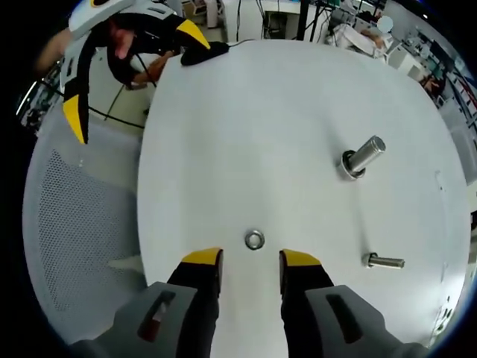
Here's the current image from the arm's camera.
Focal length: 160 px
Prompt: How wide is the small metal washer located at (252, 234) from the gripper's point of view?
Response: 0.8 inches

